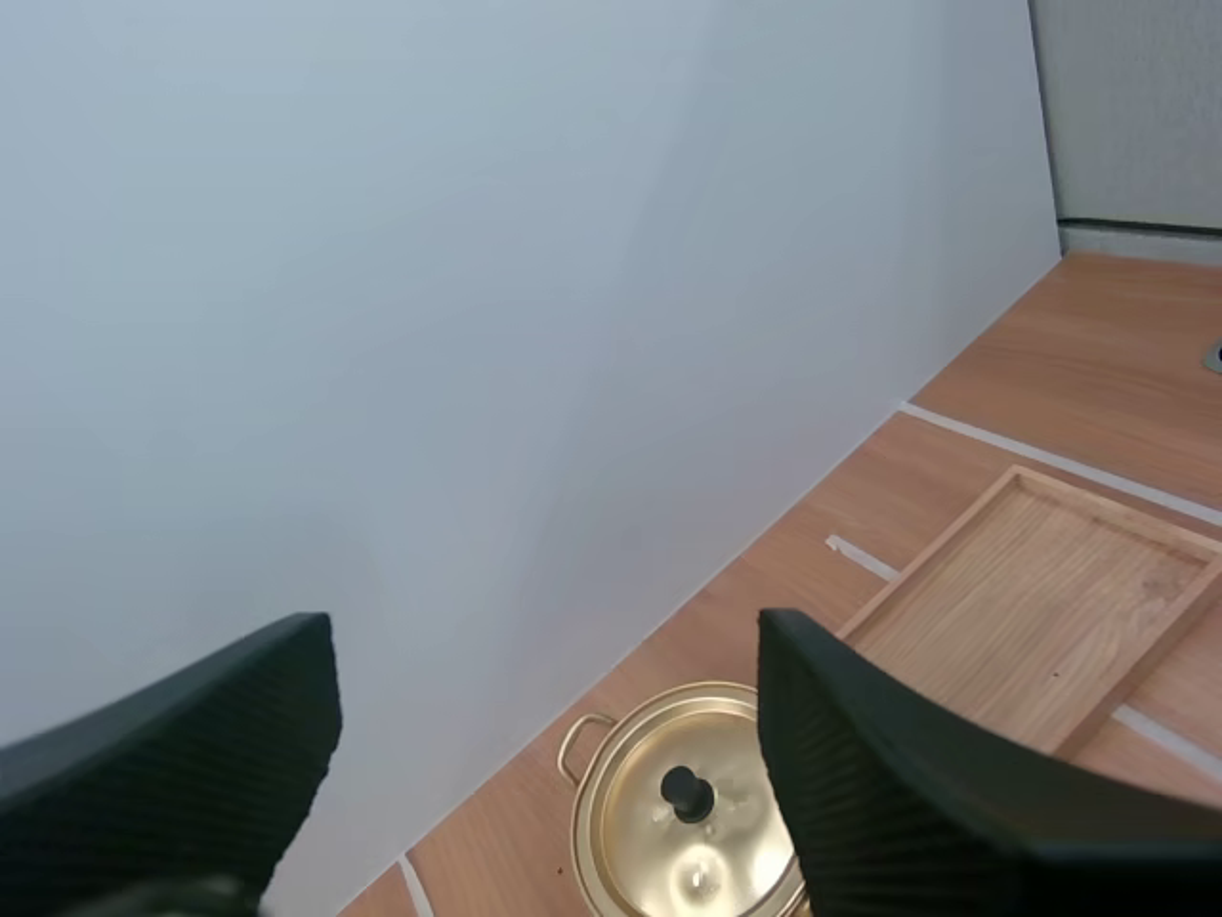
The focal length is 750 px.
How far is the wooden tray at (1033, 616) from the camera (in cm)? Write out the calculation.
Real span: about 16.5 cm
Edges: (957, 521), (1132, 687)
Apparent span = sqrt((1132 - 957)^2 + (687 - 521)^2) = 241 px
Depth = focal length * real span / apparent span = 750 * 16.5 / 241 = 51.3 cm
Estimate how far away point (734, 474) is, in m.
0.660
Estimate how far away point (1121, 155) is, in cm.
68.5
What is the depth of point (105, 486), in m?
0.416
